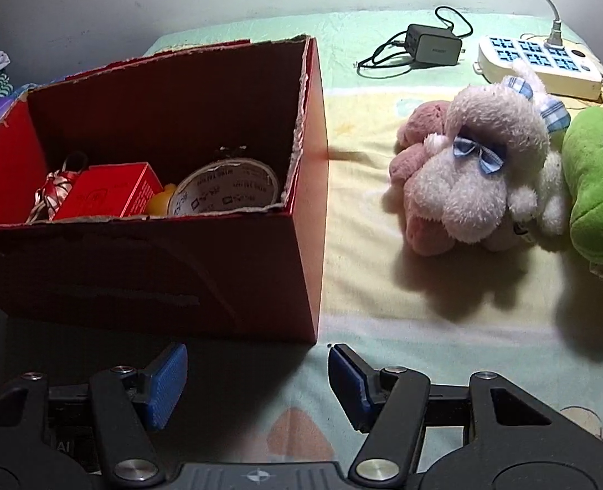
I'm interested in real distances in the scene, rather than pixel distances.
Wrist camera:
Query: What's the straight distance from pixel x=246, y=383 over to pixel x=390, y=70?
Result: 419 mm
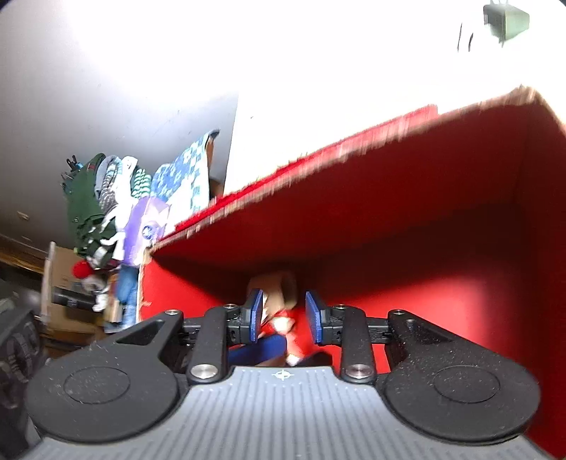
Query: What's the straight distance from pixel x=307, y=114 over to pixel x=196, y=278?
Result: 255 mm
